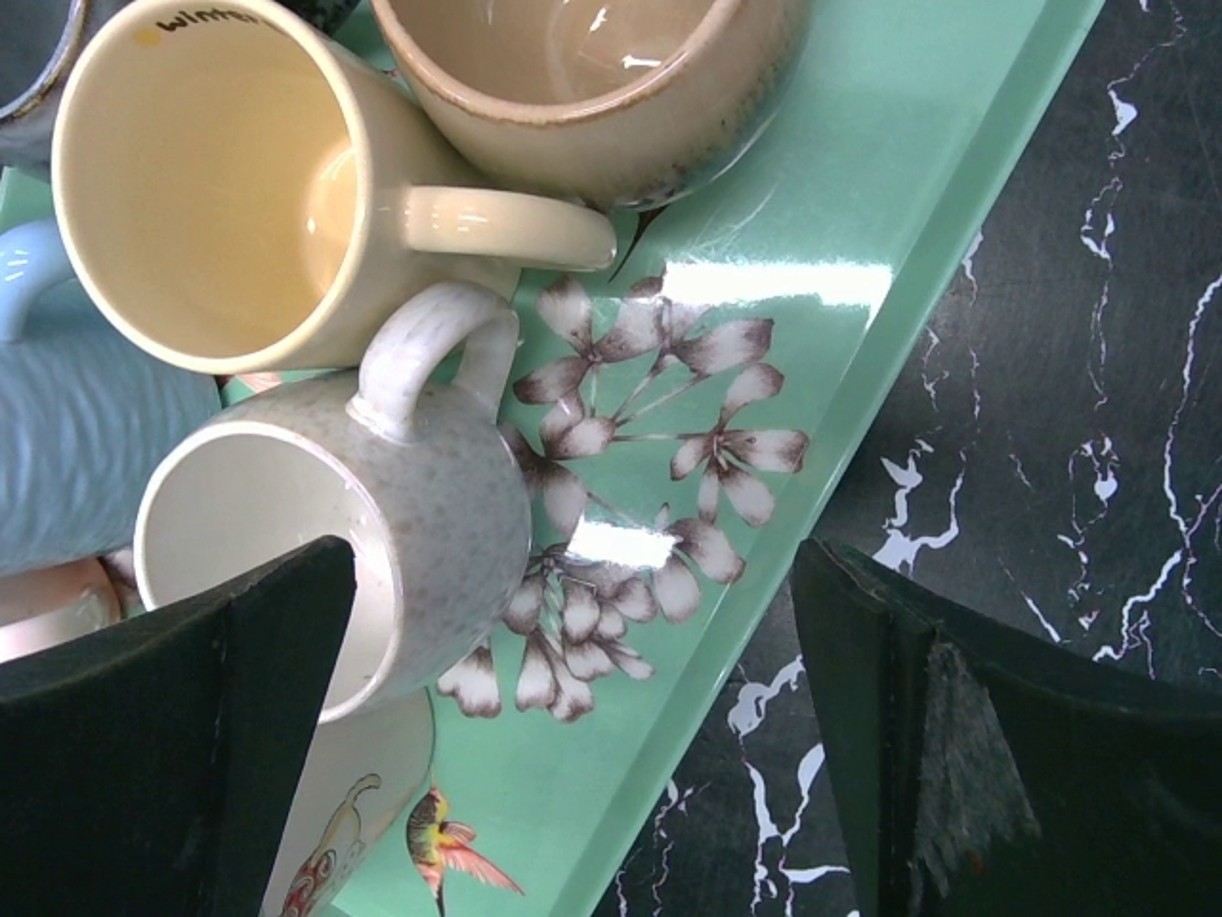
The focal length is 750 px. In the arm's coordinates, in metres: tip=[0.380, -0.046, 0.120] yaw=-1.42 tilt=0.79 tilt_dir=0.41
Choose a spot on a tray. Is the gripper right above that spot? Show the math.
Tray: at (841, 230)
Spot straight below the gripper: (657, 479)
Offset right in the picture: about 0.055 m
Offset up in the picture: about 0.077 m
Picture right, in the arm's axes = (cos(yaw), sin(yaw)) = (cos(-1.42), sin(-1.42)) = (0.150, -0.989)
Picture up, in the arm's axes = (-sin(yaw), cos(yaw)) = (0.989, 0.150)
Move = offset right * picture right + offset up * picture up = 0.055 * (0.150, -0.989) + 0.077 * (0.989, 0.150) = (0.084, -0.043) m
Goal = tip + move = (0.380, -0.046) + (0.084, -0.043) = (0.464, -0.089) m
Length of the move = sqrt(0.084^2 + (-0.043)^2) = 0.094 m
Lined up (within 0.02 m)? 0.094 >= 0.02, so no
